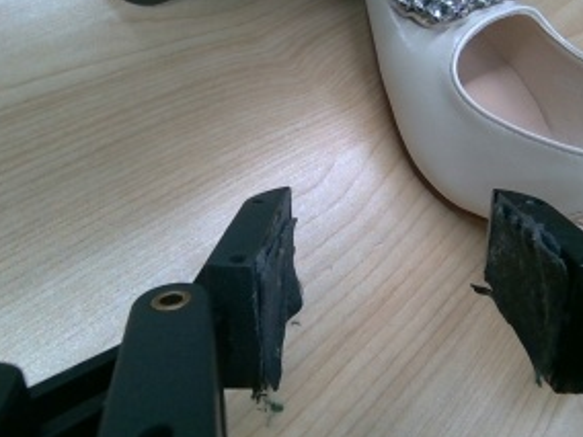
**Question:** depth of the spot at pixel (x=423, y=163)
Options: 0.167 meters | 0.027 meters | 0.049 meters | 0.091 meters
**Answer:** 0.167 meters

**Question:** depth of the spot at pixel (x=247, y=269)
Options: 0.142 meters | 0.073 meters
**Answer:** 0.073 meters

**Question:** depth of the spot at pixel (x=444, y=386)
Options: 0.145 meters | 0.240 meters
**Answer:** 0.145 meters

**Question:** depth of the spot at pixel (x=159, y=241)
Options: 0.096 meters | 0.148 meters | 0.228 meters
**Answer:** 0.148 meters

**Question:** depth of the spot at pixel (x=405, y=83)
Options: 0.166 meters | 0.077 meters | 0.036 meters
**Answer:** 0.166 meters

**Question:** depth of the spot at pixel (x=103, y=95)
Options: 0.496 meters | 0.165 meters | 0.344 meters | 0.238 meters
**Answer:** 0.165 meters

